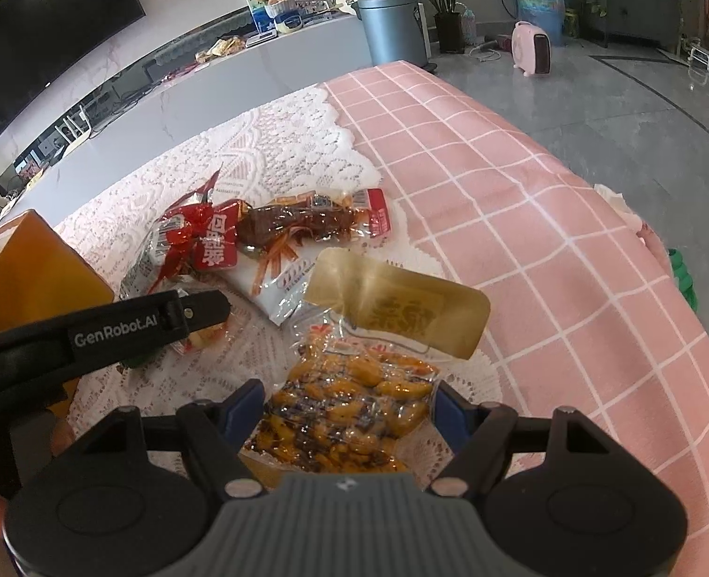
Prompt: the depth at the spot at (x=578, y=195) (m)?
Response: The camera is 0.208 meters from the spot at (x=578, y=195).

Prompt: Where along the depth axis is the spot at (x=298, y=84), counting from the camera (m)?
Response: Estimated at 1.384 meters.

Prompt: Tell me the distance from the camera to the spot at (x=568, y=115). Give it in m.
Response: Close to 0.952 meters.

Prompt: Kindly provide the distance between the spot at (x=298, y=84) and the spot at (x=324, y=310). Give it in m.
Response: I get 1.565 meters.

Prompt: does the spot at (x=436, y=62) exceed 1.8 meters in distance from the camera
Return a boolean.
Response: false

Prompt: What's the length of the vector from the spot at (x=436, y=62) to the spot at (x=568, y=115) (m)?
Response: It comes to 0.706 meters.

